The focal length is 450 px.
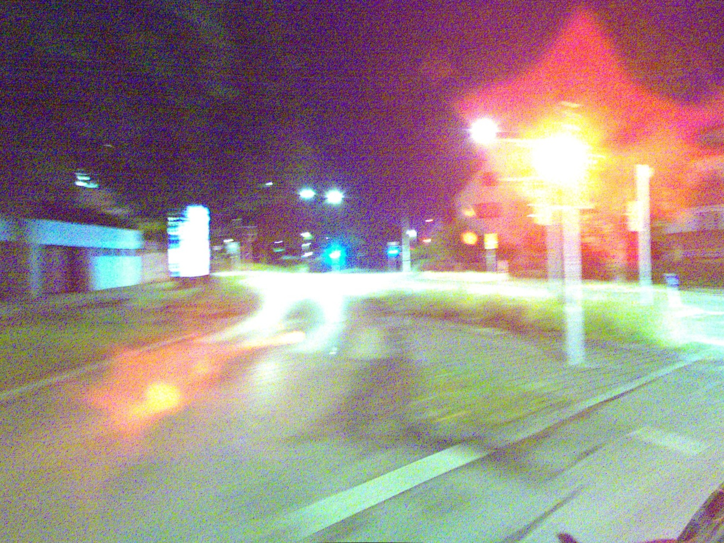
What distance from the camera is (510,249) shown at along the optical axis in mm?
35692

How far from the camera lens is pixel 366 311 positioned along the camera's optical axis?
1318 centimetres

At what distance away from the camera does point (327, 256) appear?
78942 mm

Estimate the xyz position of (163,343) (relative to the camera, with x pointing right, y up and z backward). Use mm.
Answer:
(-3401, -1195, -7790)

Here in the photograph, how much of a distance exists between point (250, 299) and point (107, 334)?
9.29m

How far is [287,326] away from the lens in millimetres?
10184

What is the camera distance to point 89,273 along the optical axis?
2454 cm

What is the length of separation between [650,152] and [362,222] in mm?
49487

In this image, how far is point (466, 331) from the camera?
371 inches

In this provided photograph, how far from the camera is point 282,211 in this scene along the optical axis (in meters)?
64.0

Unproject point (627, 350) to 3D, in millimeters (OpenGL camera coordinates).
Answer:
(4594, -1309, -7699)

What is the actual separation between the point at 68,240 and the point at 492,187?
33.1 meters

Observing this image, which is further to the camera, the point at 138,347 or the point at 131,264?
the point at 131,264

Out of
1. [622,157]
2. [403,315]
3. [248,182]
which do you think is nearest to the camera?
[403,315]

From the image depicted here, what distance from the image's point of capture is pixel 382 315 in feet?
39.6

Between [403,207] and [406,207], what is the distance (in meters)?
0.38

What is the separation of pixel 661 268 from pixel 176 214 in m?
24.9

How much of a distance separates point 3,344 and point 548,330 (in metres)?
9.20

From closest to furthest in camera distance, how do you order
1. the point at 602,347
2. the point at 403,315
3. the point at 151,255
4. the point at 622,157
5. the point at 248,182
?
1. the point at 602,347
2. the point at 403,315
3. the point at 248,182
4. the point at 622,157
5. the point at 151,255

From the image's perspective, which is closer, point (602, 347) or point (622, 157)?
point (602, 347)

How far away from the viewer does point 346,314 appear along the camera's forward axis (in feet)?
40.9

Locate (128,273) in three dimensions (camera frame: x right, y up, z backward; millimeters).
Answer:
(-14208, -146, -27620)
